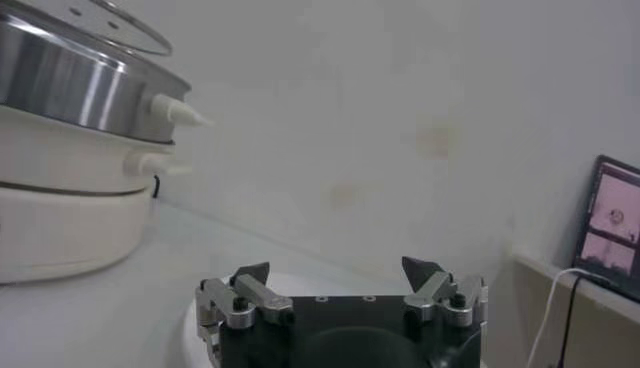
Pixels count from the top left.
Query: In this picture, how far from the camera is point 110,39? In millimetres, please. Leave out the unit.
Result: 277
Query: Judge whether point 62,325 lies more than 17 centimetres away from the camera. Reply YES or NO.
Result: YES
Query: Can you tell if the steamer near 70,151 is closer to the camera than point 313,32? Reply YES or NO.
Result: YES
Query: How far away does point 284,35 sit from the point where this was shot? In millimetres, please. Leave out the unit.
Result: 658
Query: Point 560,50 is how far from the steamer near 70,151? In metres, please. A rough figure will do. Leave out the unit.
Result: 0.84
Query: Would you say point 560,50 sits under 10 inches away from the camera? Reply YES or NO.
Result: NO
